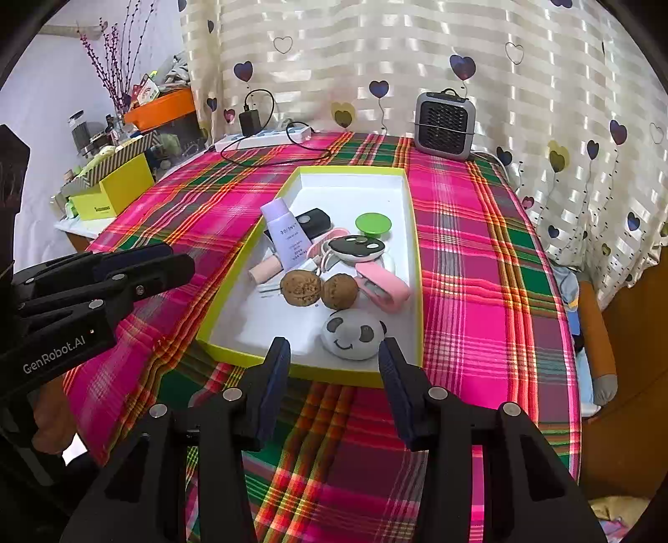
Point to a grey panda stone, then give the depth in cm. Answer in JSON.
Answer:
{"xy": [354, 331], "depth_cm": 17.3}

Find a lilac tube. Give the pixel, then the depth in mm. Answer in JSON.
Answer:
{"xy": [286, 233], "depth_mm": 216}

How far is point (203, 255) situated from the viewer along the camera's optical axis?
27.3 cm

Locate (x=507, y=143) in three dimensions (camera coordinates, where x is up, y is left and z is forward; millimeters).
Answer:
(310, -398, 422)

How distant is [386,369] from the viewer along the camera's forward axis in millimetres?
103

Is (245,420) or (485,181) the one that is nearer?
(245,420)

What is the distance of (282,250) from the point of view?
0.726 ft

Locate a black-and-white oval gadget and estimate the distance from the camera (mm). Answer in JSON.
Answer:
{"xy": [355, 247], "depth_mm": 206}

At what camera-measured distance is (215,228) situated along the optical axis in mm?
308

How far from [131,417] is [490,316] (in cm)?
31.5

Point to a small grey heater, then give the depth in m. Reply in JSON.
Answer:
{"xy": [444, 125], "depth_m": 0.387}

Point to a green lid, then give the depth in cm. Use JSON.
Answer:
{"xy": [373, 222], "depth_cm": 23.2}

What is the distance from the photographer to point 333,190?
0.34 metres

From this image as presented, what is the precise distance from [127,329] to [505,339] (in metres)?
0.36

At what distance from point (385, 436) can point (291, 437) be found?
0.06 metres

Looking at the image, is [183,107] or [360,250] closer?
[360,250]

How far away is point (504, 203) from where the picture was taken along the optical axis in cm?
31.4

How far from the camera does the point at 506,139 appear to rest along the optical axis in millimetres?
416

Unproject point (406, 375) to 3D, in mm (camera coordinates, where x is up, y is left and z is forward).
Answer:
(-35, -27, 88)

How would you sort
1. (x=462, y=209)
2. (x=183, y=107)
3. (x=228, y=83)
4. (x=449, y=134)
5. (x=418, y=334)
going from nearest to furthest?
(x=418, y=334)
(x=462, y=209)
(x=449, y=134)
(x=183, y=107)
(x=228, y=83)

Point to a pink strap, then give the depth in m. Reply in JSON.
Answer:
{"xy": [382, 286], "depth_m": 0.187}

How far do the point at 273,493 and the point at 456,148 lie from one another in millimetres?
552

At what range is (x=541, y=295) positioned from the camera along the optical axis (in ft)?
0.64
